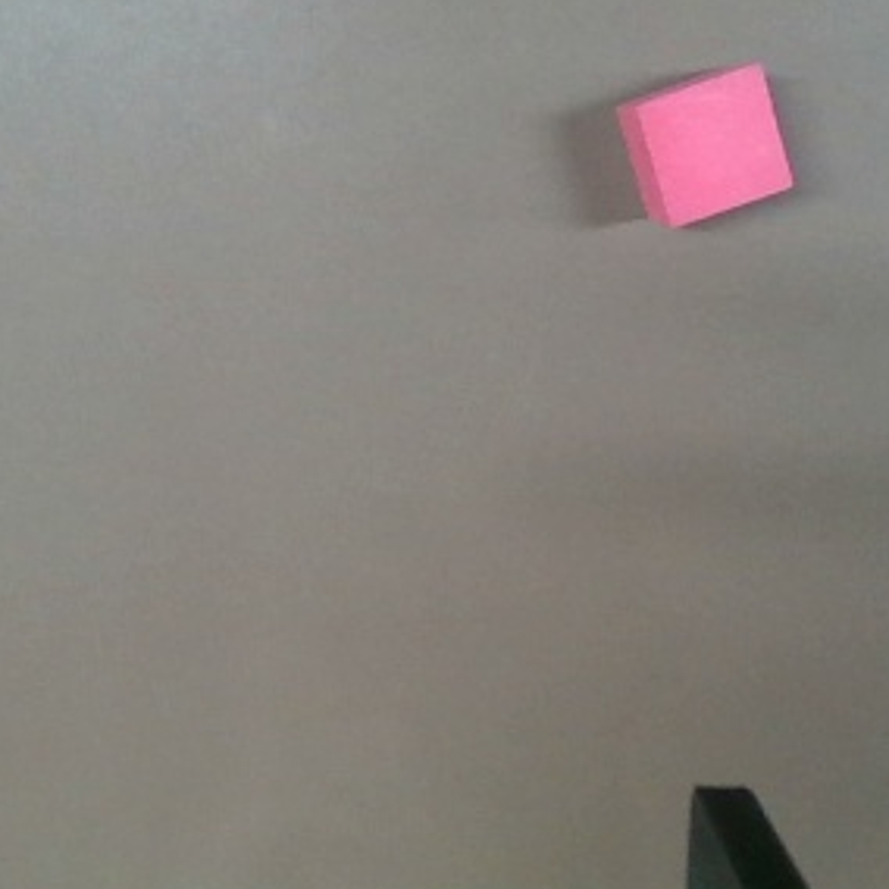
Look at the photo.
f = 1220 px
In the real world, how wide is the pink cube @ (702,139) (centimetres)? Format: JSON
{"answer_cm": 6.4}
